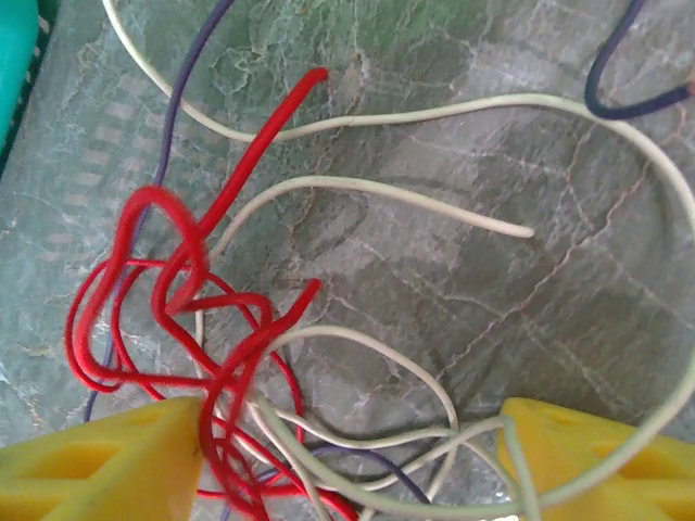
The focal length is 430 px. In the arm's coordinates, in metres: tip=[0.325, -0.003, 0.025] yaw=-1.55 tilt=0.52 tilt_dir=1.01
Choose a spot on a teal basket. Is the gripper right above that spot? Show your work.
Teal basket: at (27, 21)
Spot straight below the gripper: (371, 395)
Offset right in the picture ≈ -0.095 m
Offset up in the picture ≈ 0.093 m
Picture right, in the arm's axes = (cos(yaw), sin(yaw)) = (cos(-1.55), sin(-1.55)) = (0.021, -1.000)
Picture up, in the arm's axes = (-sin(yaw), cos(yaw)) = (1.000, 0.021)
Move = offset right · picture right + offset up · picture up = -0.095 · (0.021, -1.000) + 0.093 · (1.000, 0.021) = (0.091, 0.097) m
Target = tip + move = (0.325, -0.003) + (0.091, 0.097) = (0.416, 0.094) m
Length of the move = √(0.091² + 0.097²) = 0.133 m
Lined up (within 0.02 m)? 0.133 ≥ 0.02, so no
